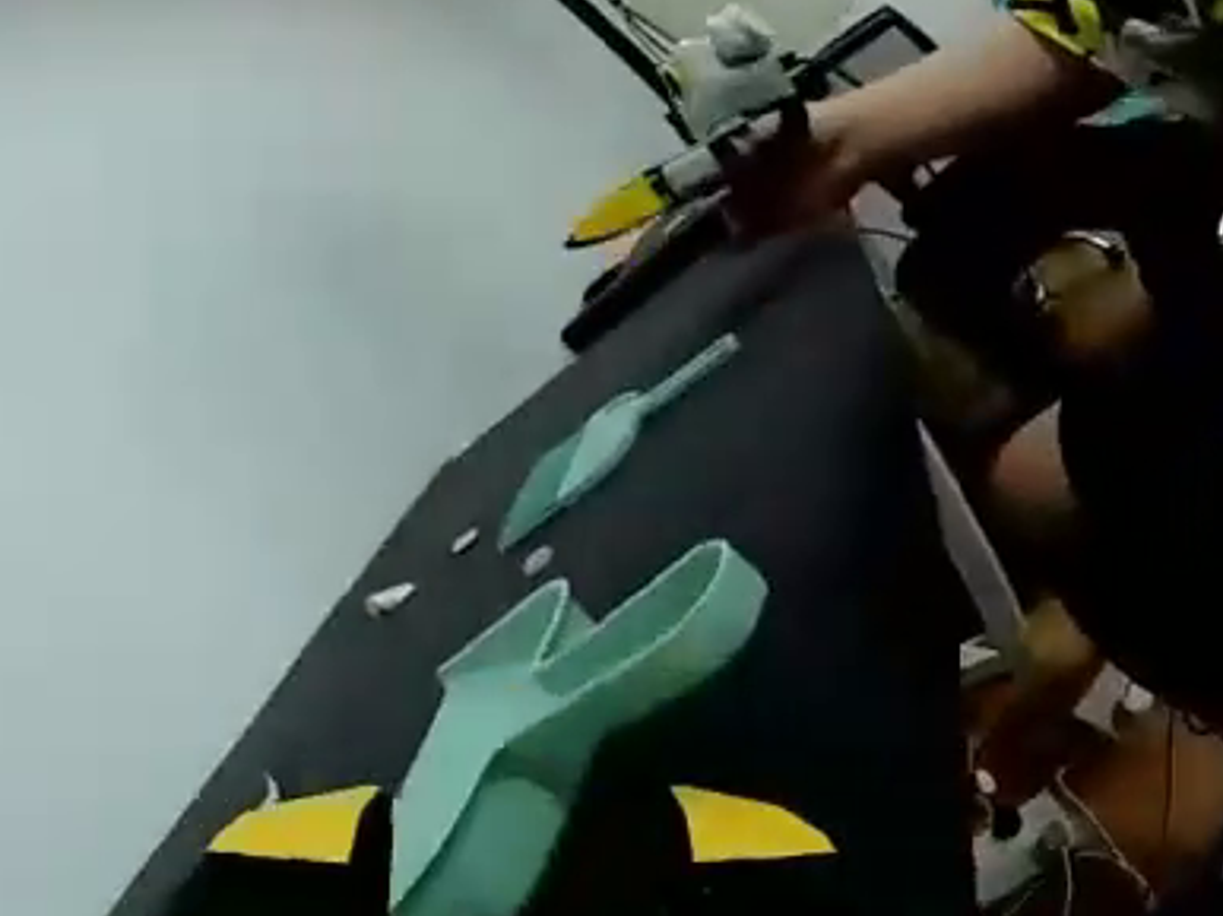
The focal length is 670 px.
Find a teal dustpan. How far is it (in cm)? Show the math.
Location: (584, 461)
Endpoints: (502, 529), (730, 333)
Size in pixels = √((730 − 502)² + (529 − 333)²) = 301 px
Actual size ≈ 20.0 cm
Depth = focal length × actual size ÷ size in pixels = 670 × 20.0 ÷ 301 = 44.5 cm
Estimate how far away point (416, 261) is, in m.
1.239
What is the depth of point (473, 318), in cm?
126.8
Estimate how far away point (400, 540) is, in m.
0.821
